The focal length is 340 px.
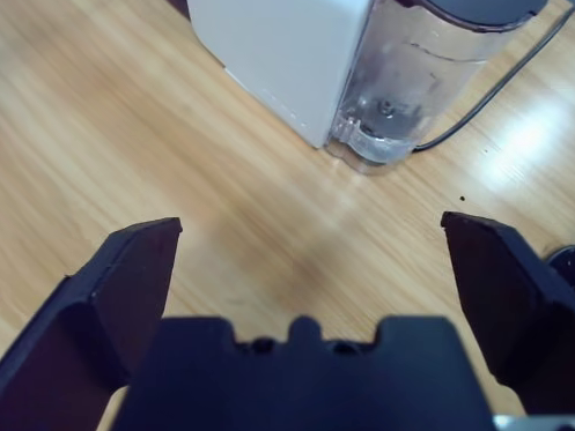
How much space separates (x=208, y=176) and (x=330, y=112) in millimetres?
119

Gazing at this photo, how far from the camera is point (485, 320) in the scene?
8.8 centimetres

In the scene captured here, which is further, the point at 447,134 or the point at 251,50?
the point at 447,134

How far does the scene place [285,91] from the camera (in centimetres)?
30.2

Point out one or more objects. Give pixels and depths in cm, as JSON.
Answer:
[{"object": "machine", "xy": [270, 24], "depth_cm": 25.8}]

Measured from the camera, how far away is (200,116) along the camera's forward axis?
0.33 meters

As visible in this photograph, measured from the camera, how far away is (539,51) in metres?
0.41

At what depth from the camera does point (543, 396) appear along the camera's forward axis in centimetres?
7.0

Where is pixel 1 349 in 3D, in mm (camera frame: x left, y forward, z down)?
(207, 249, 97)

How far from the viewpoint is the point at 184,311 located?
0.882 feet

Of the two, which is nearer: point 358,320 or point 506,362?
point 506,362

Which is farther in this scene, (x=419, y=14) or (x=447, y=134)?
(x=447, y=134)

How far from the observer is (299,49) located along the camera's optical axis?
0.25 meters

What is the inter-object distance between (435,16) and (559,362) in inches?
6.70

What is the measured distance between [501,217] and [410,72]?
0.639 ft

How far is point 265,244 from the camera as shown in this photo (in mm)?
294

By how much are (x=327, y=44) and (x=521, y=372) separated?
0.21 meters

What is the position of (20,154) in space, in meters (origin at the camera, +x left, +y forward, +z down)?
(0.227, 0.303, -0.052)
